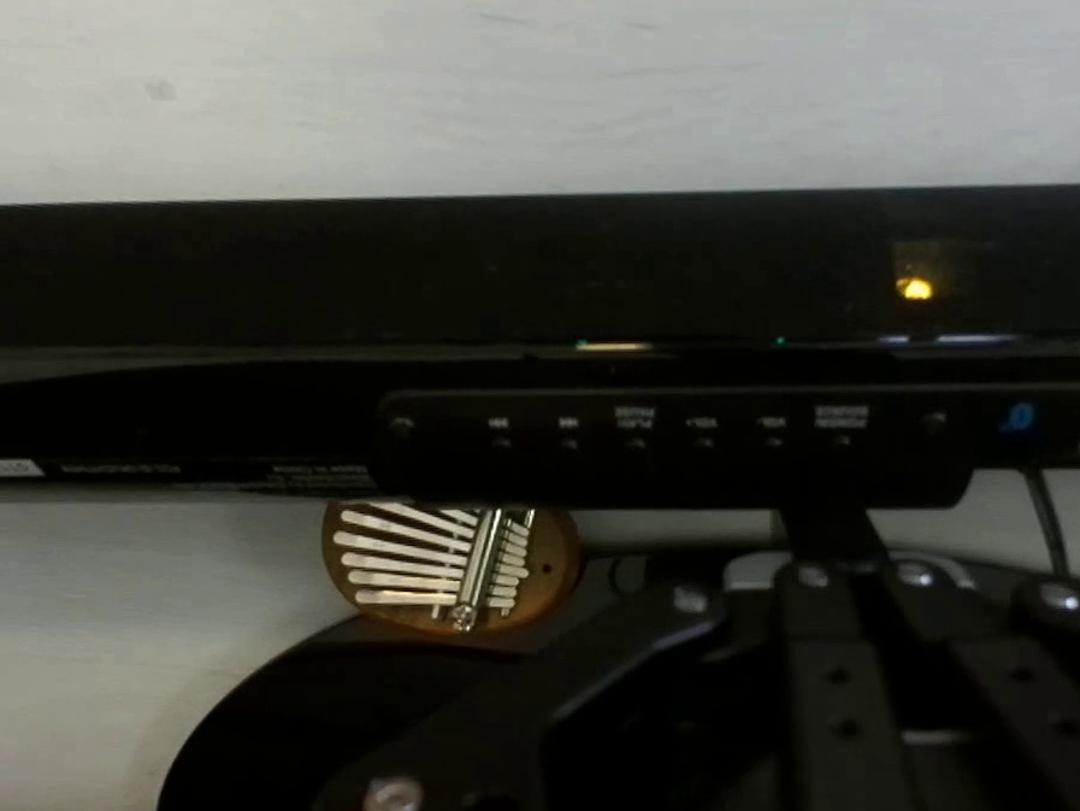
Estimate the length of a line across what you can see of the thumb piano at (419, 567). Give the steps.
Actual span ≈ 6.8 cm
Endpoints: (325, 563), (577, 576)
Apparent span = √((577 − 325)² + (576 − 563)²) = 252 px
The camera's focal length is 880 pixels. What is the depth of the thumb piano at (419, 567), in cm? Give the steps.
Depth = focal length × actual span ÷ apparent span = 880 × 6.8 ÷ 252 = 23.7 cm
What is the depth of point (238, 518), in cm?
26.7
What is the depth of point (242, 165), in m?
0.249
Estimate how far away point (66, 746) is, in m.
0.287
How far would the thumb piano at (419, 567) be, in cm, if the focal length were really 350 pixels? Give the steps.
Depth = focal length × actual span ÷ apparent span = 350 × 6.8 ÷ 252 = 9.4 cm
